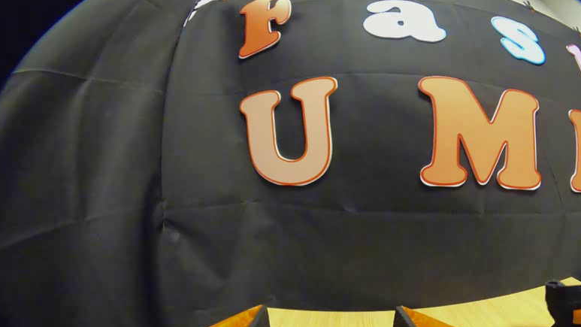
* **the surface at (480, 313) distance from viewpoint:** 40 cm
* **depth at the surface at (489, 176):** 49 cm
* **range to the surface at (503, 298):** 44 cm
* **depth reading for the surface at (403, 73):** 61 cm
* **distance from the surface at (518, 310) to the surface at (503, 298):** 11 cm
